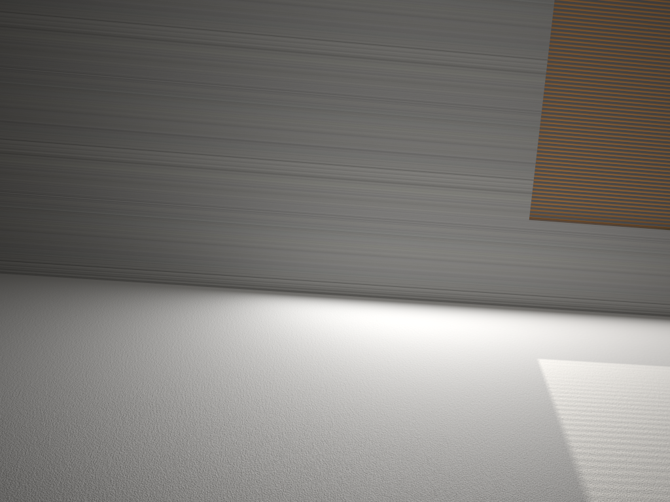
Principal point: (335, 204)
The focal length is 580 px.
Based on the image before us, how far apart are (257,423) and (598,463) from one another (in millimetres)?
1312

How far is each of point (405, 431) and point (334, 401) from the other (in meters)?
0.36

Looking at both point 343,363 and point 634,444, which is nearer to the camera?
point 634,444

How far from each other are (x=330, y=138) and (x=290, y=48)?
694 millimetres

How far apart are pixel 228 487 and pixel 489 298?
2916mm

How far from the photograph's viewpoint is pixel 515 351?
337cm

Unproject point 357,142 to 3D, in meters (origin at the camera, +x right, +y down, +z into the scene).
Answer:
(0.16, -0.45, 4.17)

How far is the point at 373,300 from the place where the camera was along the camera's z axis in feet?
13.9

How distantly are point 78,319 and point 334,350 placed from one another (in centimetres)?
149

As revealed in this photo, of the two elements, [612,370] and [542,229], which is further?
[542,229]

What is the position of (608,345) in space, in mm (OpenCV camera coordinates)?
(1711, 880, 3614)

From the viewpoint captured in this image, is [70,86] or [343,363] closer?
[343,363]

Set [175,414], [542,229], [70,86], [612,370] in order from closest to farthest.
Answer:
[175,414]
[612,370]
[70,86]
[542,229]

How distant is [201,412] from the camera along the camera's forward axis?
92.0 inches

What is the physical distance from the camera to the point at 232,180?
13.6 feet

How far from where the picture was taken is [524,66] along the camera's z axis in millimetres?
4163

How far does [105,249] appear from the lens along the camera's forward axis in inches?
164

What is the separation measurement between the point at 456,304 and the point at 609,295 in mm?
1184

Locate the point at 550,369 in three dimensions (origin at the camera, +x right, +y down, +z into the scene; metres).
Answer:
(1.16, 0.89, 3.12)

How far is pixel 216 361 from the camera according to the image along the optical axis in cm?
287

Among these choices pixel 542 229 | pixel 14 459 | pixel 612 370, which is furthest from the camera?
pixel 542 229

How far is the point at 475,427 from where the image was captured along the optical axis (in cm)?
240

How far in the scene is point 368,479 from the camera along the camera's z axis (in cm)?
196
